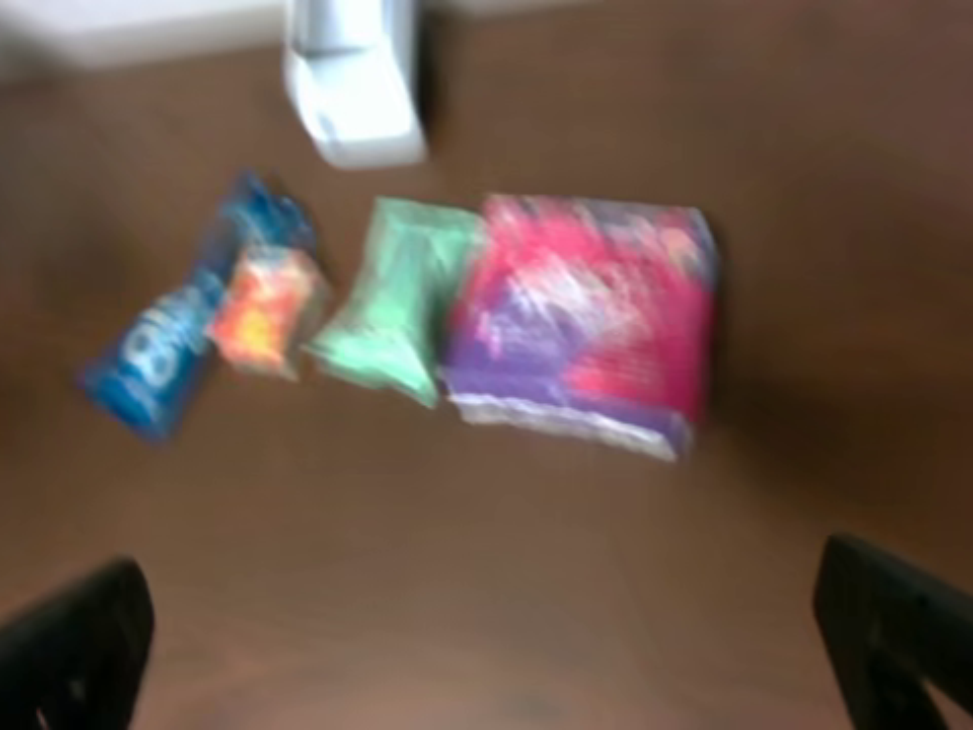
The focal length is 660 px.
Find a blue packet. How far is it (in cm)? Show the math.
Position in the image: (138, 382)
Opposite edges: (116, 417), (284, 198)
Span in the image = √((284 − 116)² + (417 − 198)²) = 276 px
Real span ≈ 19.6 cm
Depth = focal length × real span ÷ span in the image = 660 × 19.6 ÷ 276 = 46.9 cm
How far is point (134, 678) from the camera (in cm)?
9.2
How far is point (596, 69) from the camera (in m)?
0.49
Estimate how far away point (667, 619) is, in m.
0.33
